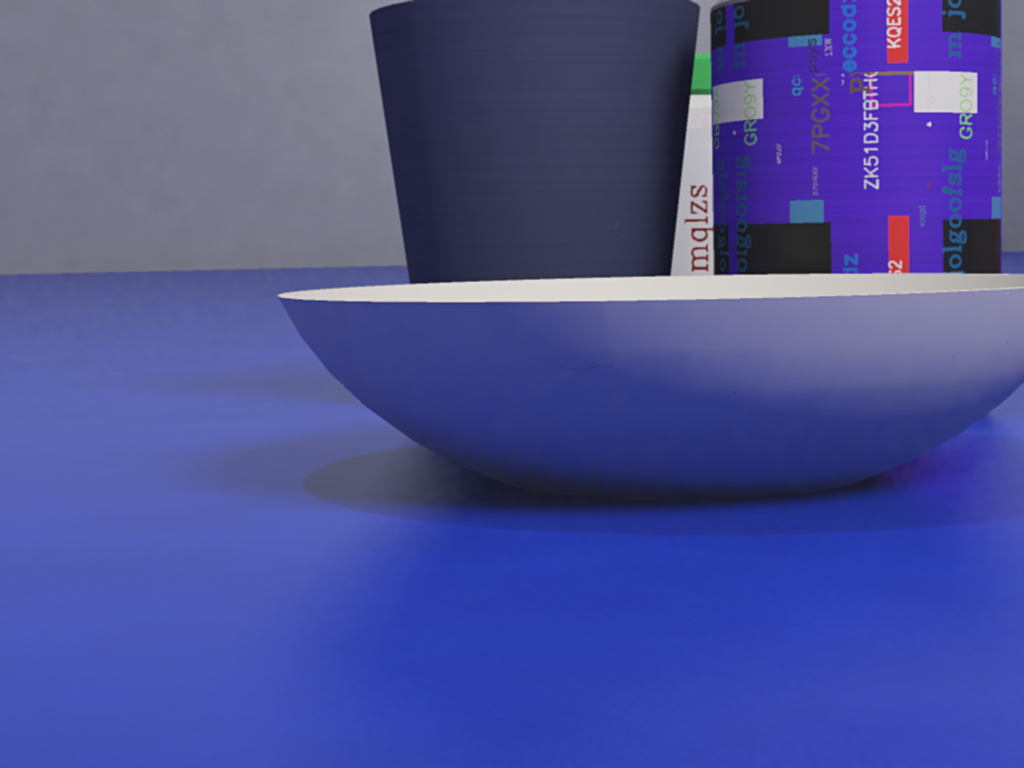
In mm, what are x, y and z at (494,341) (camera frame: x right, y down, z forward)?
(-3, -7, 300)

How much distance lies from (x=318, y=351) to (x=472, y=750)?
7.03 inches

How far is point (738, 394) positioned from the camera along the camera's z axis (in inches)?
11.74

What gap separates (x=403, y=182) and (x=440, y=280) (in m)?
0.030

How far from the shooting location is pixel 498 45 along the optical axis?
0.470 m

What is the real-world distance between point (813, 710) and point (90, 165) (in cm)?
335.5

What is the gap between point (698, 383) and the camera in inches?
11.66

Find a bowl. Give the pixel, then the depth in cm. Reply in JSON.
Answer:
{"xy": [676, 375], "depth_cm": 29.5}

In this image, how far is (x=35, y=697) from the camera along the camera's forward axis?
0.197m

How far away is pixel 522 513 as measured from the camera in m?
0.321

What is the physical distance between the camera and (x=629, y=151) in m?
0.482

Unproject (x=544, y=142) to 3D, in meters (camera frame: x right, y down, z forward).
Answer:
(0.008, -0.062, 0.474)

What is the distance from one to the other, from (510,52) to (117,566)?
23.1 centimetres

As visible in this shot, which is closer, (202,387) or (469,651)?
(469,651)

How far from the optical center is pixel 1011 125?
3.513 metres

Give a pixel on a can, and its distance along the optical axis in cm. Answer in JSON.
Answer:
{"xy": [856, 136], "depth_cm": 44.3}

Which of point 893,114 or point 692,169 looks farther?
point 692,169

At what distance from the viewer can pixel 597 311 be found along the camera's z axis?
11.42 inches

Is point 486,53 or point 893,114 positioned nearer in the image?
point 893,114
